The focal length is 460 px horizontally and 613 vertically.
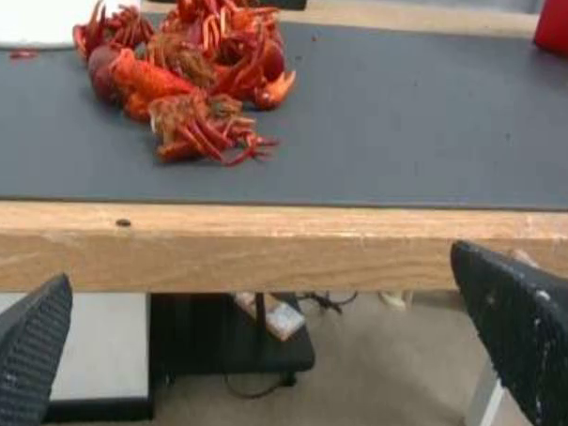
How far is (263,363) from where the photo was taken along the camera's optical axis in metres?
1.198

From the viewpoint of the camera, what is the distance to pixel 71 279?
0.515ft

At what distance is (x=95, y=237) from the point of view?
0.506 ft

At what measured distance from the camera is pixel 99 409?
1.036 metres

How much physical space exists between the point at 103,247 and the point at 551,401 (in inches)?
5.20

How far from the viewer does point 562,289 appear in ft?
0.309

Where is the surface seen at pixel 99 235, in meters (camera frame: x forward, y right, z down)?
(0.155, -0.065, 0.006)

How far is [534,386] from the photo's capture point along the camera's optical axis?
9.2cm

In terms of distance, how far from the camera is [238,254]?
0.169m

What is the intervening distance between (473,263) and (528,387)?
0.085ft

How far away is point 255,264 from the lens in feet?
0.562

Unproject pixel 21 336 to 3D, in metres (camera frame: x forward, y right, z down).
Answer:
(0.085, -0.053, 0.019)

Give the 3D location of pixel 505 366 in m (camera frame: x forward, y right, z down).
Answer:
(0.102, 0.046, 0.024)

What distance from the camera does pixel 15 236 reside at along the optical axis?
148 millimetres
